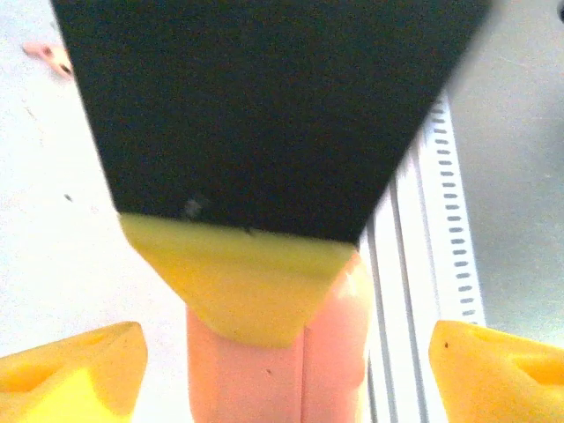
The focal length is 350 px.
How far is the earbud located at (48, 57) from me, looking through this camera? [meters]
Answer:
0.222
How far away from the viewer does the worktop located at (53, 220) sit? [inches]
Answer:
8.3
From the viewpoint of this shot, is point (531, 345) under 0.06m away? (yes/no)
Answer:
No
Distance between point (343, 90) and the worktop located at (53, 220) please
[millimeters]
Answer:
225
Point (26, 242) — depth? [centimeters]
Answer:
20.3
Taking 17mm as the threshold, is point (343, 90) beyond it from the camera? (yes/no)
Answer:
Yes
